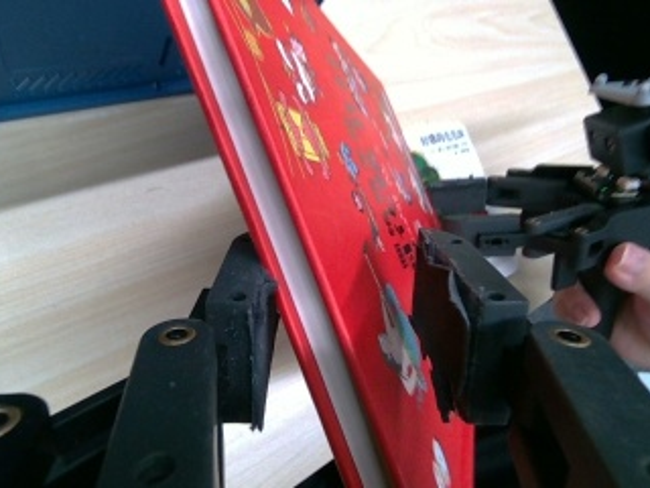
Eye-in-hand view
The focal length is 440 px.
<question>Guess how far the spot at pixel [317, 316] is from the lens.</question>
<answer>8.5cm</answer>
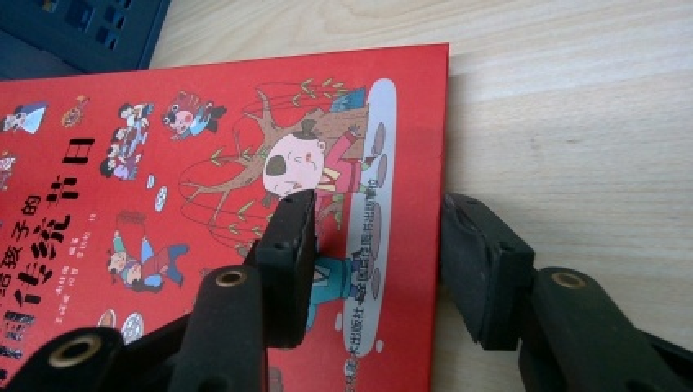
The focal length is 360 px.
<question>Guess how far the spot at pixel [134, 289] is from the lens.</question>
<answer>12.2cm</answer>
